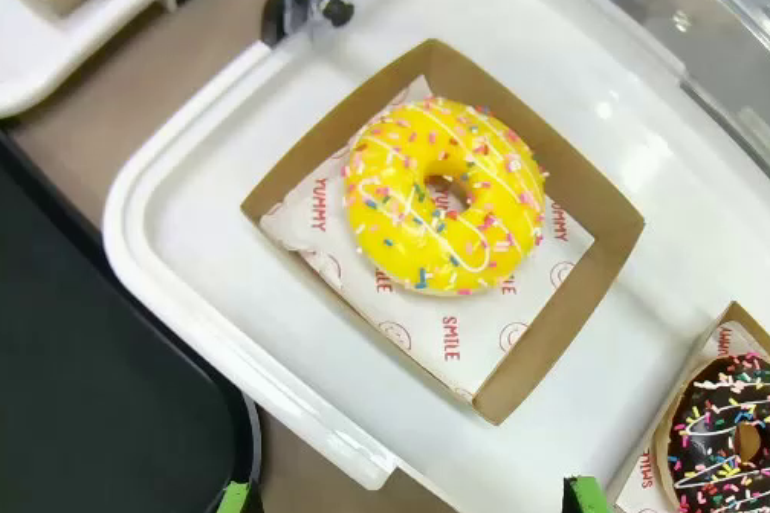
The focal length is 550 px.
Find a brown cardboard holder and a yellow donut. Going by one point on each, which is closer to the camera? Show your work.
Brown cardboard holder: at (585, 193), depth ≈ 26.6 cm
Yellow donut: at (439, 252), depth ≈ 22.7 cm
Comparison: 22.7 < 26.6
Answer: yellow donut
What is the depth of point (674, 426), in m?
0.25
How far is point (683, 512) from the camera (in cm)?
24.7
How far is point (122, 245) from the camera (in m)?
0.21
